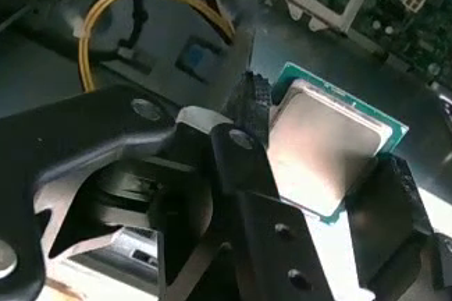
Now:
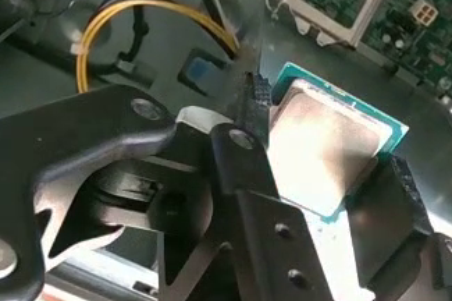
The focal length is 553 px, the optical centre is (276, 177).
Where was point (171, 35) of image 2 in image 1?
[170, 22]
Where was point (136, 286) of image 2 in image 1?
[136, 254]
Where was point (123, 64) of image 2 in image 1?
[123, 51]
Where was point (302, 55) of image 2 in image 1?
[295, 41]
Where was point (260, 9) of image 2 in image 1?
out of view
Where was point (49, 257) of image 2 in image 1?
on the gripper
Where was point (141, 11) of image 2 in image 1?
out of view
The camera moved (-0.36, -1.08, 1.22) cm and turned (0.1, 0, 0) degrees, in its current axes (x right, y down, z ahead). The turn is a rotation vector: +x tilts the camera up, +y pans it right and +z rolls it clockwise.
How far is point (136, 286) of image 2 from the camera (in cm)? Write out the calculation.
In image 1: (136, 254)
Lens distortion: small
With the camera's turn undone = (136, 254) rotated by (-0.1, 0, 0) degrees = (136, 255)
Disparity in y = 255 - 286 = -31 px
Pixels from centre = 255 - 177 = 78 px
Depth = (focal length * move down - pixels from centre * move ahead) / disparity = (553 * (-1.08) - 78 * 1.22) / (-31) = (-597.24 - 95.16) / (-31) = -692.4 / (-31) = 22.3 cm
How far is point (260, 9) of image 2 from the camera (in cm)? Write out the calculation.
In image 1: out of view, so can't triangulate
Depth: about 30.8 cm
